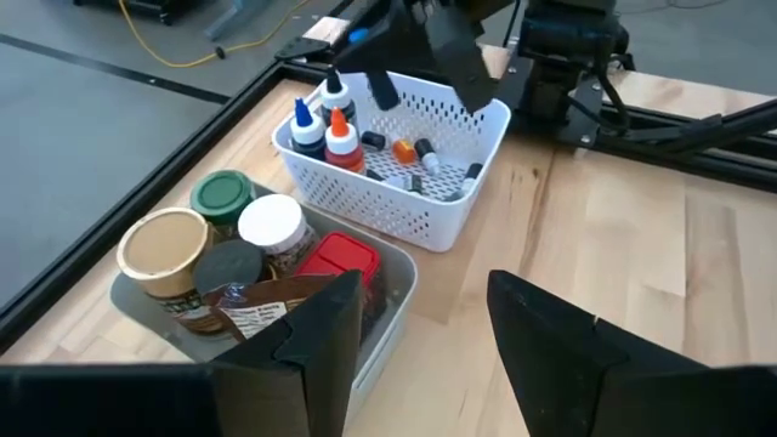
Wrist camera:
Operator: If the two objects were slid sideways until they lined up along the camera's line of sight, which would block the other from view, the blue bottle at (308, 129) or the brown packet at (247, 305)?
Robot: the brown packet
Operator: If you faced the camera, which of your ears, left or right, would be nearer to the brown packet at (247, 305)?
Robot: right
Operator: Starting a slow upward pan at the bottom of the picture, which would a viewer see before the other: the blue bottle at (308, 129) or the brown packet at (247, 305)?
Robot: the brown packet
